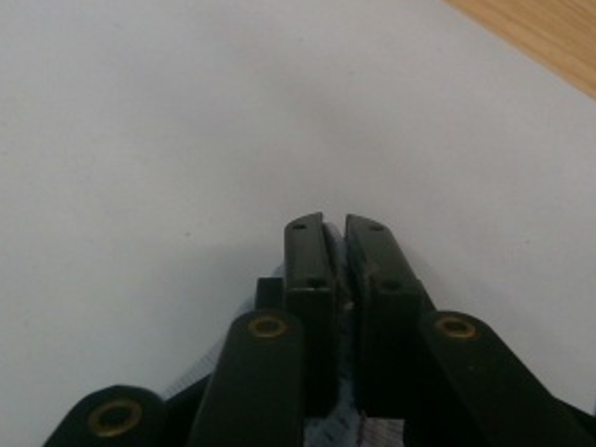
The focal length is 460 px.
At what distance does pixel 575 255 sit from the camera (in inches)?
5.08

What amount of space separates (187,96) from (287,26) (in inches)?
1.63

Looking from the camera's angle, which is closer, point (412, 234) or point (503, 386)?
point (503, 386)

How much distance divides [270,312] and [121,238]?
64mm

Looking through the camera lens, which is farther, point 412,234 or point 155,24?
point 155,24

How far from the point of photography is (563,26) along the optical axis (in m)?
0.18

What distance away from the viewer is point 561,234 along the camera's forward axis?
0.13 m

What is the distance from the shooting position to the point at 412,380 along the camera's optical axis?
2.89 inches

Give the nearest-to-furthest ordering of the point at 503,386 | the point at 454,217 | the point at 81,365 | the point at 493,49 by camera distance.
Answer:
the point at 503,386, the point at 81,365, the point at 454,217, the point at 493,49

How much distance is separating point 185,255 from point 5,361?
5.0 cm

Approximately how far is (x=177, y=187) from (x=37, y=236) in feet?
0.13

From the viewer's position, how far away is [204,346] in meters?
0.11

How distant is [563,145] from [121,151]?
0.13 m

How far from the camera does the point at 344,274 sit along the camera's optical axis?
92 millimetres

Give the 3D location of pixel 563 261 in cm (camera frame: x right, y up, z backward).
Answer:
(7.3, -1.1, -12.8)

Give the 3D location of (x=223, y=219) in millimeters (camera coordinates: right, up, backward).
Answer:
(-20, 1, -126)

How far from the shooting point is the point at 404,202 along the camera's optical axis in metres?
0.13

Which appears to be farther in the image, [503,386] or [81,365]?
[81,365]

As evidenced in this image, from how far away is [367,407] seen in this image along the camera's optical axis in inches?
3.07

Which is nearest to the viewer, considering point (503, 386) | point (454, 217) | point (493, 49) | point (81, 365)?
point (503, 386)

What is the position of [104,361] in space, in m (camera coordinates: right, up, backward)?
(-0.047, -0.034, -0.110)

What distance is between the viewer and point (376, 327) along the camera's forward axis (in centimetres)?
7.5

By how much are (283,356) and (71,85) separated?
0.380ft
